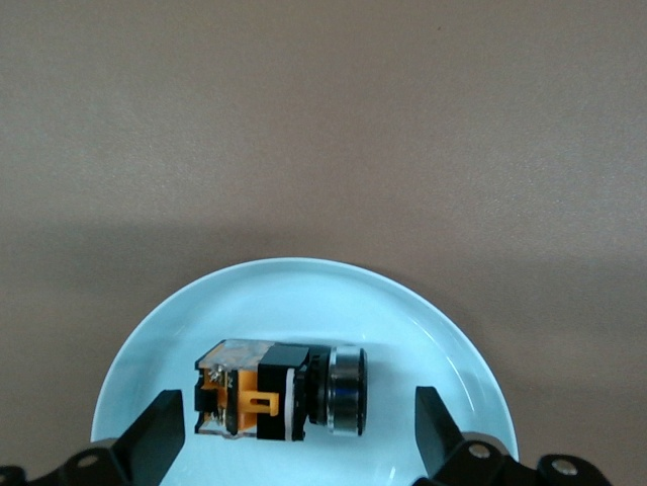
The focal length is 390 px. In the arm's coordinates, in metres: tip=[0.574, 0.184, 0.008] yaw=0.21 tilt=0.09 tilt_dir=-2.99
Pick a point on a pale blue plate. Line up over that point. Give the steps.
Pale blue plate: at (143, 354)
Spot straight below the gripper: (302, 395)
Error right in the image ≈ -0.075 m
Error up in the image ≈ 0.013 m
Image right, in the arm's axes = (cos(yaw), sin(yaw)) = (cos(0.21), sin(0.21)) = (0.978, 0.208)
Image up, in the arm's axes = (-sin(yaw), cos(yaw)) = (-0.208, 0.978)
Move = error right × image right + error up × image up = -0.075 × (0.978, 0.208) + 0.013 × (-0.208, 0.978) = (-0.076, -0.003) m
New position = tip + move = (0.574, 0.184) + (-0.076, -0.003) = (0.498, 0.181) m
Length of the move = √((-0.076)² + (-0.003)²) = 0.076 m
Lined up to begin with (within 0.02 m)? 0.076 ≥ 0.02, so no
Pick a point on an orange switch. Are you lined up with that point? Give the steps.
Orange switch: at (281, 402)
Spot straight below the gripper: (302, 395)
Error right in the image ≈ -0.005 m
Error up in the image ≈ 0.005 m
Image right, in the arm's axes = (cos(yaw), sin(yaw)) = (cos(0.21), sin(0.21)) = (0.978, 0.208)
Image up, in the arm's axes = (-sin(yaw), cos(yaw)) = (-0.208, 0.978)
Move = error right × image right + error up × image up = -0.005 × (0.978, 0.208) + 0.005 × (-0.208, 0.978) = (-0.006, 0.004) m
New position = tip + move = (0.574, 0.184) + (-0.006, 0.004) = (0.568, 0.188) m
Length of the move = √((-0.006)² + 0.004²) = 0.007 m
Lined up (within 0.02 m)? 0.007 < 0.02, so yes
